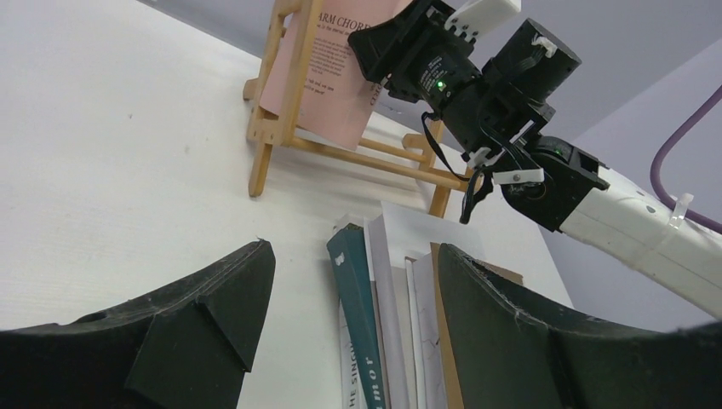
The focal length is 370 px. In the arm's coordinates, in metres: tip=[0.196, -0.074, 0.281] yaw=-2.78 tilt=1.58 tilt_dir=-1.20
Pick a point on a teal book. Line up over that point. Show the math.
Teal book: at (346, 246)
Spot straight below the gripper: (194, 393)
Offset right in the image ≈ 0.108 m
Offset up in the image ≈ 0.159 m
Image right, in the arm's axes = (cos(yaw), sin(yaw)) = (cos(-2.78), sin(-2.78)) = (-0.935, -0.354)
Image up, in the arm's axes = (-sin(yaw), cos(yaw)) = (0.354, -0.935)
Move = offset right × image right + offset up × image up = 0.108 × (-0.935, -0.354) + 0.159 × (0.354, -0.935) = (-0.045, -0.187) m
Goal = tip + move = (0.196, -0.074) + (-0.045, -0.187) = (0.151, -0.261) m
Length of the move = √((-0.045)² + (-0.187)²) = 0.192 m
Already lined up (within 0.02 m)? 0.192 ≥ 0.02, so no
